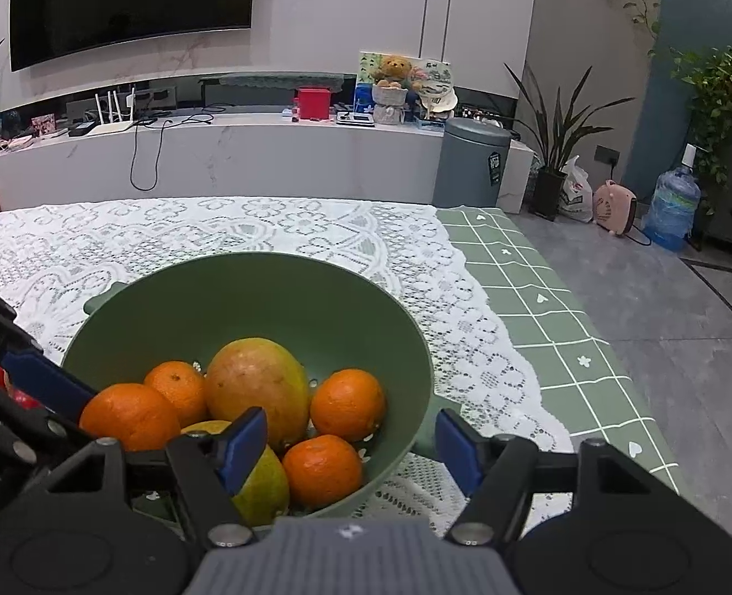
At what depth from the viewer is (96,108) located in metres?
1.432

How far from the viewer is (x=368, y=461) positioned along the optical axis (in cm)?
22.3

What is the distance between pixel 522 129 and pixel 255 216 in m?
1.658

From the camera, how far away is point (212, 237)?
1.505ft

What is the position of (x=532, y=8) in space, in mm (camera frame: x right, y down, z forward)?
(760, -1316, 1422)

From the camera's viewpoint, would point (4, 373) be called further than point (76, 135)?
No

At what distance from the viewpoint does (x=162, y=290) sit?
248mm

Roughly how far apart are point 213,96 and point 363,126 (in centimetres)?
70.9

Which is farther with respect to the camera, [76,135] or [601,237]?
[601,237]

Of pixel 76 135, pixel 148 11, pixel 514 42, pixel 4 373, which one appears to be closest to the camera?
pixel 4 373

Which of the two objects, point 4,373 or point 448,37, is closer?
point 4,373

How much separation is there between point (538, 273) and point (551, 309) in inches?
3.24

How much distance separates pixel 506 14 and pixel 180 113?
1.498 m

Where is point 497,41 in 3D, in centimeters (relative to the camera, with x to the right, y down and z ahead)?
(58.9, -114.5, 151.9)

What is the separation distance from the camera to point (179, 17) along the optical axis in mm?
1252

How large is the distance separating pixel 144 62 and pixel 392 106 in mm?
1102

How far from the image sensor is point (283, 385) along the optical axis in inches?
8.73

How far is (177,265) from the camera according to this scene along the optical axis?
253mm

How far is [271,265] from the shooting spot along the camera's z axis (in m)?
0.275

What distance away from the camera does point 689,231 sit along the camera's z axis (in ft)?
5.653

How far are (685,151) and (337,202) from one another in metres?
2.119

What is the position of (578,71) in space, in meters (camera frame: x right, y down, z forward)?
(1.025, -1.096, 1.585)

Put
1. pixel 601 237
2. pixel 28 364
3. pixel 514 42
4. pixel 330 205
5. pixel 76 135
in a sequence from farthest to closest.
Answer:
1. pixel 601 237
2. pixel 514 42
3. pixel 76 135
4. pixel 330 205
5. pixel 28 364
